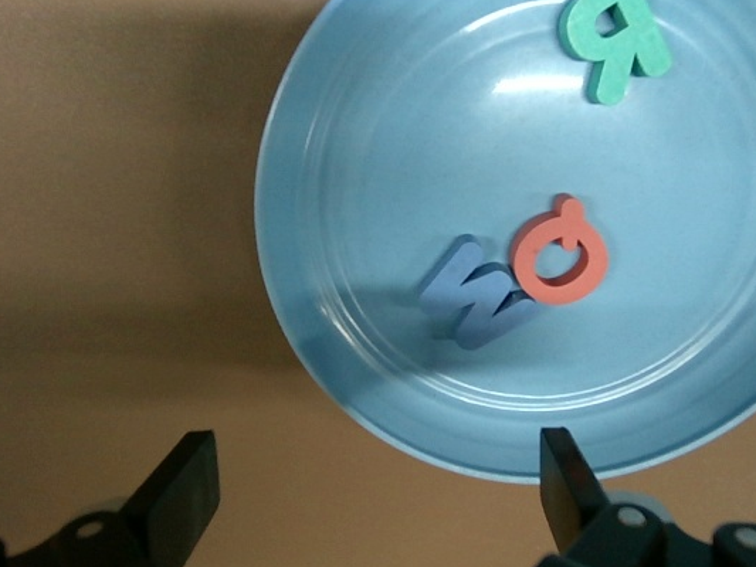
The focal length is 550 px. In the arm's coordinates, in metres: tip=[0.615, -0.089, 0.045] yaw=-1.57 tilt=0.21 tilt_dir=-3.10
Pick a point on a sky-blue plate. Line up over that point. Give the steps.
Sky-blue plate: pixel (383, 107)
Where the gripper would land: (383, 372)
Offset right in the image ≈ 0.003 m
Offset up in the image ≈ 0.092 m
Image right, in the arm's axes = (cos(yaw), sin(yaw)) = (cos(-1.57), sin(-1.57)) = (0.001, -1.000)
Image up, in the arm's axes = (-sin(yaw), cos(yaw)) = (1.000, 0.001)
Move = offset right × image right + offset up × image up = 0.003 × (0.001, -1.000) + 0.092 × (1.000, 0.001) = (0.092, -0.003) m
New position = tip + move = (0.615, -0.089) + (0.092, -0.003) = (0.707, -0.092) m
Length of the move = √(0.092² + (-0.003)²) = 0.092 m
Already lined up (within 0.02 m)? 0.092 ≥ 0.02, so no
